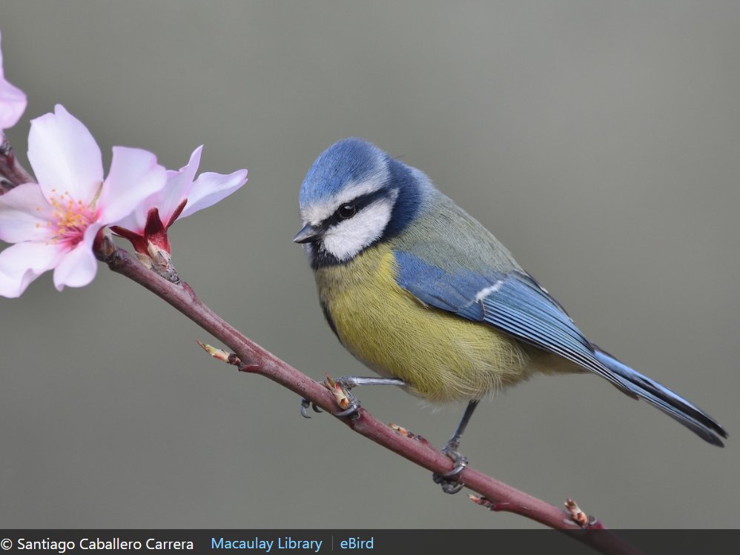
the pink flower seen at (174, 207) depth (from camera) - 26.0 cm
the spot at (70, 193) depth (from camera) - 24.6 cm
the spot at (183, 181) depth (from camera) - 25.6 cm
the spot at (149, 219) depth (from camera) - 25.8 cm
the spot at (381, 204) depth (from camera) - 38.3 cm
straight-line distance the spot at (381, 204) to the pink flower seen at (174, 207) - 13.2 cm
